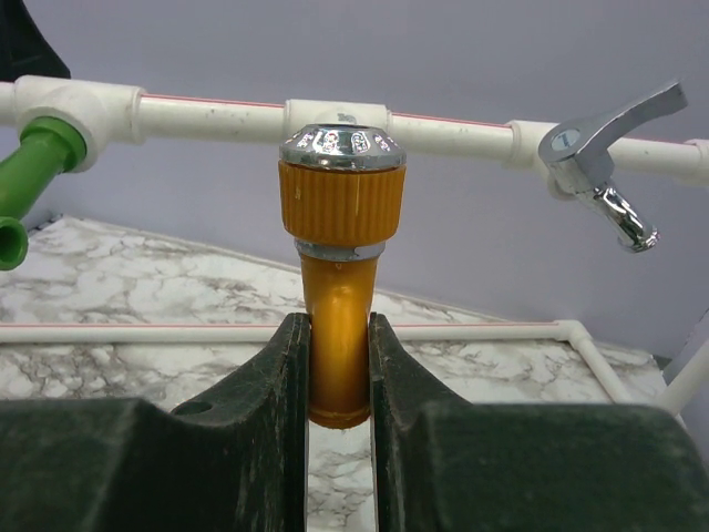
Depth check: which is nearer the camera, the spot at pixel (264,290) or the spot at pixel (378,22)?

the spot at pixel (378,22)

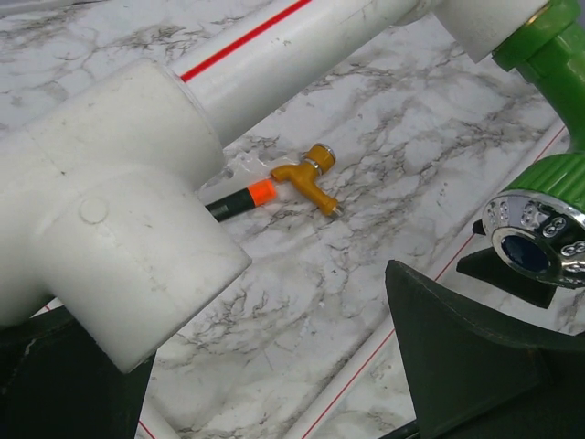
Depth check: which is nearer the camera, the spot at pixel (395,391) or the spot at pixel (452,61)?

the spot at pixel (395,391)

